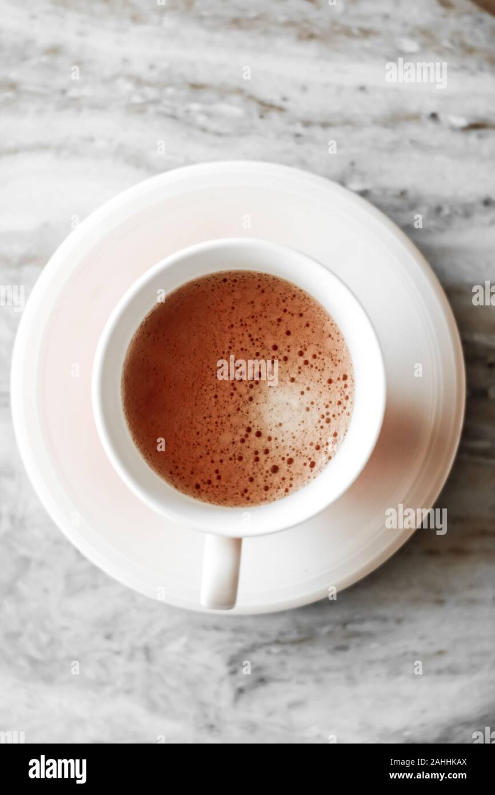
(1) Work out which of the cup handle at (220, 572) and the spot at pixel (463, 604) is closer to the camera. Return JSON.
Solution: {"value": "cup handle at (220, 572)"}
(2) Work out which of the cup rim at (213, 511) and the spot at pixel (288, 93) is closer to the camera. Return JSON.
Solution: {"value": "cup rim at (213, 511)"}
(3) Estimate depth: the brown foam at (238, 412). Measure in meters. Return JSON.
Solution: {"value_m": 0.32}
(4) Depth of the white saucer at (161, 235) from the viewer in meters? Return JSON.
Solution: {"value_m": 0.32}
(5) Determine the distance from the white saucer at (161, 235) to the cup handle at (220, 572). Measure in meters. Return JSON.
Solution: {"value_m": 0.12}
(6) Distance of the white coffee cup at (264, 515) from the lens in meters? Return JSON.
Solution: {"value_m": 0.29}
